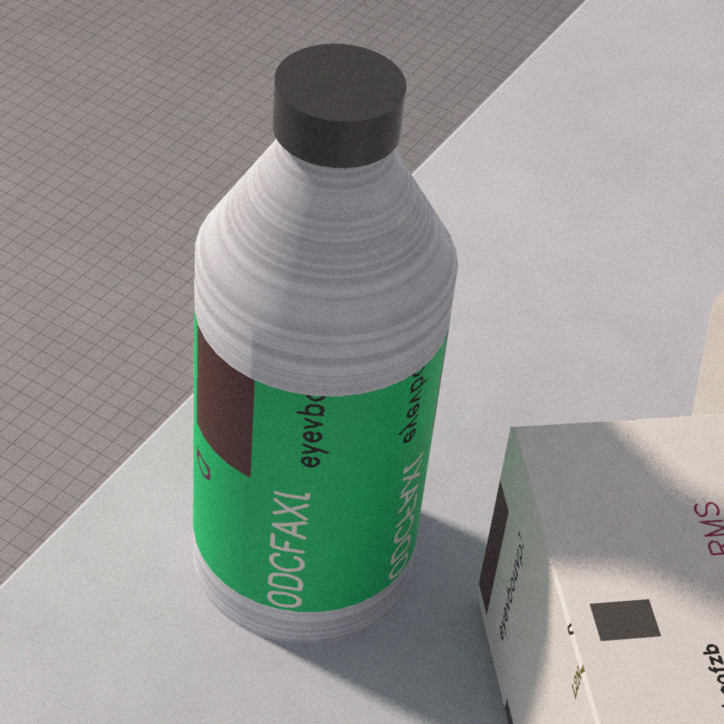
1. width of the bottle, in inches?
2.5
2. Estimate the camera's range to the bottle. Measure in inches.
15.5
